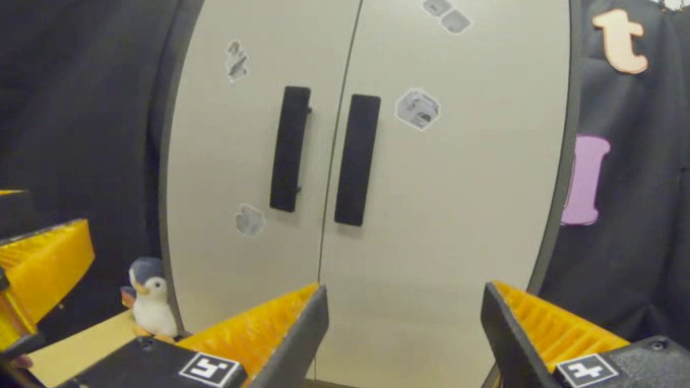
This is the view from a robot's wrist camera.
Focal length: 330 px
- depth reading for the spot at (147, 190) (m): 1.163
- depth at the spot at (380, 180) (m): 0.318
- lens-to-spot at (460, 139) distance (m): 0.287
